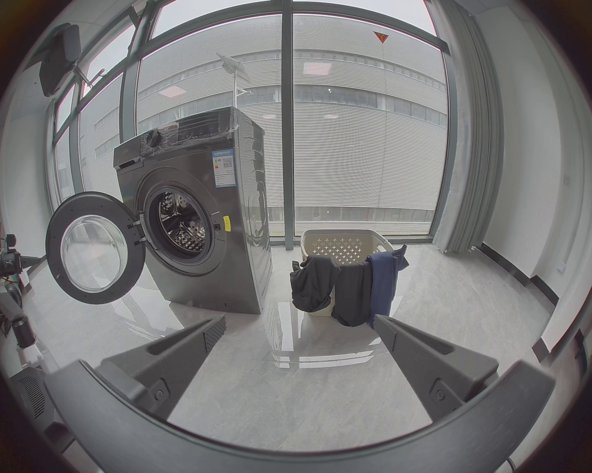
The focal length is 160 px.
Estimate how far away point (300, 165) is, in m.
1.146
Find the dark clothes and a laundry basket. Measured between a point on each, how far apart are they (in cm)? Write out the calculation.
Dark clothes: pixel (332, 283), depth ≈ 55.3 cm
Laundry basket: pixel (345, 246), depth ≈ 80.0 cm
Difference across the image ≈ 16.6 cm
Depth difference = 80.0 - 55.3 = 24.7 cm
Total distance = √(difference across the image² + depth difference²) = √(16.6² + 24.7²) = 29.8 cm
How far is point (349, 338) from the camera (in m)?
0.596
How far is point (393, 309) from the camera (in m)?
0.707
